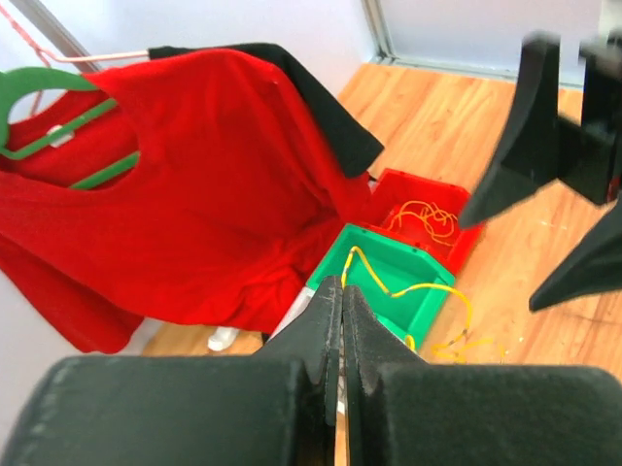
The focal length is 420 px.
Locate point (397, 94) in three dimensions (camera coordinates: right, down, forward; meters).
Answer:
(0.190, -0.301, 0.902)

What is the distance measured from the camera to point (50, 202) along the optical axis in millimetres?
509

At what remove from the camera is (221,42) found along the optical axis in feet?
2.361

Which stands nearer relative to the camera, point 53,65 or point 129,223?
point 53,65

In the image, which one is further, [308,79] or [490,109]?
[490,109]

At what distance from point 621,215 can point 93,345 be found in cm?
71.6

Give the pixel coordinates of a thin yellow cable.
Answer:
(399, 293)

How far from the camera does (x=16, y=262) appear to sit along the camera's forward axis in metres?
0.571

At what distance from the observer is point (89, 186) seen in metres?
0.506

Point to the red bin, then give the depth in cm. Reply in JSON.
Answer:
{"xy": [423, 216], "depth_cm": 69.1}

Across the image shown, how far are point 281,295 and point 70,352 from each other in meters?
0.350

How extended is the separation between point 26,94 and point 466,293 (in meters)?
0.578

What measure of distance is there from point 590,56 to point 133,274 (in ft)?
1.974

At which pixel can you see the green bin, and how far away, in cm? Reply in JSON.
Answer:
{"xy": [411, 267], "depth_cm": 62.9}

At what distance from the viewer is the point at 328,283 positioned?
0.455 ft

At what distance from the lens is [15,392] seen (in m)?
0.650

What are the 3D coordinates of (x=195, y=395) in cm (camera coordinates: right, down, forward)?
(-0.9, 1.3, 3.3)

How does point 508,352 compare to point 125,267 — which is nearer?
point 508,352

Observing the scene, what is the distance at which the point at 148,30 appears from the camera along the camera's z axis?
62.9cm

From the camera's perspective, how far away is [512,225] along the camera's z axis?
0.636 m
